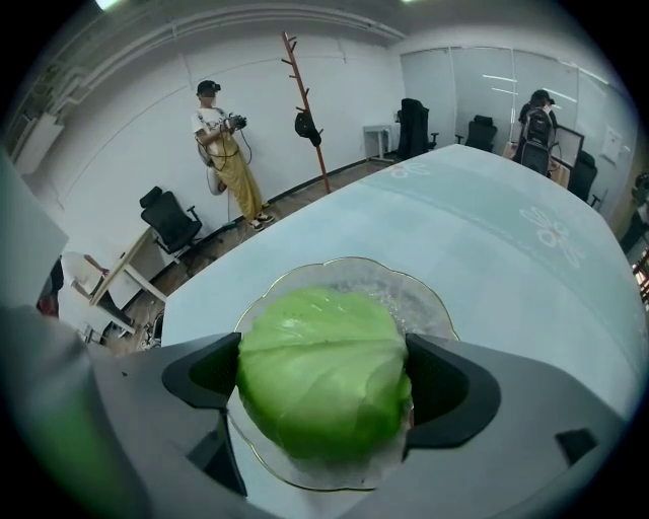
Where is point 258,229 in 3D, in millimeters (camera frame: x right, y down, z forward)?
(-844, -384, 1870)

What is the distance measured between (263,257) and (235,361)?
153mm

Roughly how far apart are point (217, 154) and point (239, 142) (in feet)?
2.118

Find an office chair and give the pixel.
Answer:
(167,219)

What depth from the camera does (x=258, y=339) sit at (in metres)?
0.085

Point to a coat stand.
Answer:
(307, 110)

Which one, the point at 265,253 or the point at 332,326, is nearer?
the point at 332,326

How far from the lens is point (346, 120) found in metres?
2.012

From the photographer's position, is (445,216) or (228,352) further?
(445,216)

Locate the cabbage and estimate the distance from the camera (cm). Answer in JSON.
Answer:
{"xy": [318, 345], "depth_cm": 7.7}

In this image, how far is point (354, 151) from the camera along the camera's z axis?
242.8 cm

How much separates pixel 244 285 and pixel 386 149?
3.207 meters

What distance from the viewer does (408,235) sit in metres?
0.179

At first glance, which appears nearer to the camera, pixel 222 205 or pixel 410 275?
pixel 410 275

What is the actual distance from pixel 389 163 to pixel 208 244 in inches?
133.20

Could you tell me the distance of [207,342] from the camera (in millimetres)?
75

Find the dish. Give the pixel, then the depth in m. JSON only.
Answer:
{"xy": [431, 303], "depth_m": 0.107}

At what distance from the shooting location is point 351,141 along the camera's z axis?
7.501 feet

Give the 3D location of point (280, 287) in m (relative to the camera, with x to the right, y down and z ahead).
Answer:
(-0.040, 0.026, 0.139)

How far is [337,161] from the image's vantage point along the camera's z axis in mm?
2414

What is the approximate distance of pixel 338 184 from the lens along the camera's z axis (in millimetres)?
2229
